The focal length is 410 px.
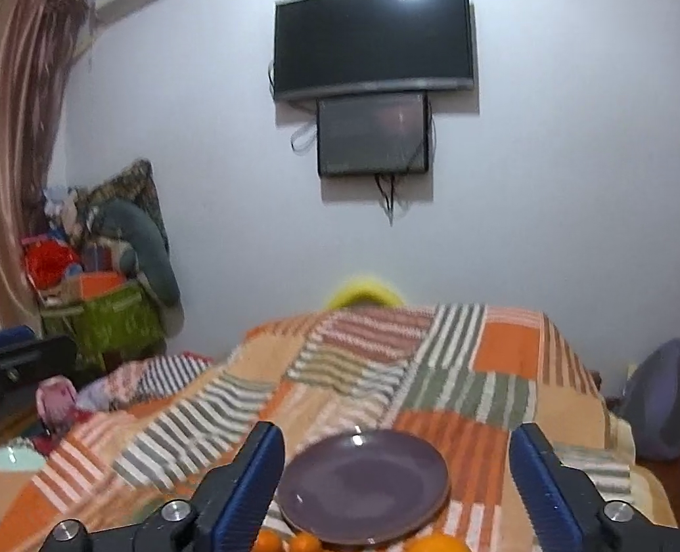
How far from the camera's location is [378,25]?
4.142ft

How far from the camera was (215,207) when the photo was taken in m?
1.648

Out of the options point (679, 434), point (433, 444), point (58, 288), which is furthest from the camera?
point (58, 288)

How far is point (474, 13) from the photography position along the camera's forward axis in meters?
1.225

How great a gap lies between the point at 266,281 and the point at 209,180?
1.629 feet

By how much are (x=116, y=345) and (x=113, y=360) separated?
343 millimetres

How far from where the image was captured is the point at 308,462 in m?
0.454

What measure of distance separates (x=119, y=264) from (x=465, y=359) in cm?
148.5

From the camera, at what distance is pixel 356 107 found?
134.4 centimetres

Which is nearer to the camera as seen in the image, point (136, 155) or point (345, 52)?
point (345, 52)

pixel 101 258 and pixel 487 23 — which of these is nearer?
pixel 487 23

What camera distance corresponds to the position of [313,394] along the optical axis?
618 millimetres

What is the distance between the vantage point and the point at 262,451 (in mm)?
97

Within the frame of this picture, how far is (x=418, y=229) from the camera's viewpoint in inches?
57.03

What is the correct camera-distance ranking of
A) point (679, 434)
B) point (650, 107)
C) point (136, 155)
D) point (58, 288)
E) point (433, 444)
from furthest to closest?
point (136, 155) > point (58, 288) > point (650, 107) > point (679, 434) > point (433, 444)

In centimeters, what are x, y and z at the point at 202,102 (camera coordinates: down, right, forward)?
(-75.8, -60.7, 157.2)

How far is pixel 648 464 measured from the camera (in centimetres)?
101.0

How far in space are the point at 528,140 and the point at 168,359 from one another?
1.366 meters

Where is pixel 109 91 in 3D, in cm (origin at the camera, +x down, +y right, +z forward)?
(-97.6, -120.2, 168.9)

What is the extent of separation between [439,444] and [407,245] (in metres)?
1.041

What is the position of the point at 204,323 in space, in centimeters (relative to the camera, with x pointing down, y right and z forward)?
(20.0, -62.2, 177.9)

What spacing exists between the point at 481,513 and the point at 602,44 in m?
1.597

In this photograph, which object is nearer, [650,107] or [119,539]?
[119,539]
